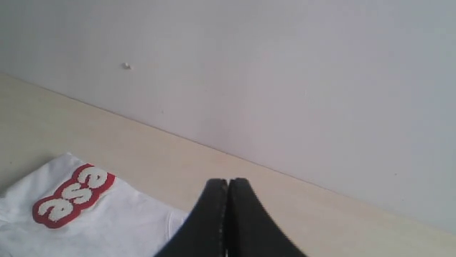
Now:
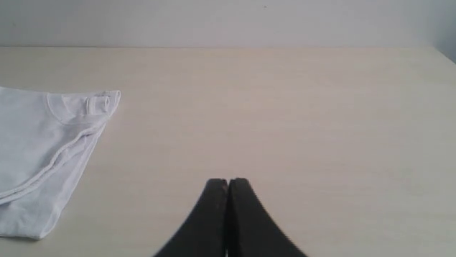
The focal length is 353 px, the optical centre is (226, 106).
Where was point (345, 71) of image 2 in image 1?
out of view
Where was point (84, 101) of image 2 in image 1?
hidden
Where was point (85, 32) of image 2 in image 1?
[218, 137]
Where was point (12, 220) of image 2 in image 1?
out of view
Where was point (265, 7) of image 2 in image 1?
[398, 177]
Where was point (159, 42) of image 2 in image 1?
[280, 168]
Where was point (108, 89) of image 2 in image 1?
hidden
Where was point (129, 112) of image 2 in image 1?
hidden
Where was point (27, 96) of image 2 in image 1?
[157, 203]
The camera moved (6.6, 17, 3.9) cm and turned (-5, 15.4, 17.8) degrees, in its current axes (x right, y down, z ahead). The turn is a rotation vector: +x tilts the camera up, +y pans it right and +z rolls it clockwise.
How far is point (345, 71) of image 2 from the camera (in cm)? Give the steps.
Match in image 1: out of view, so can't triangulate
Depth by eye ≈ 60.0 cm
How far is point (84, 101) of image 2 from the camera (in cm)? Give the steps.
Match in image 1: hidden, so can't triangulate
Depth by eye ≈ 49.8 cm
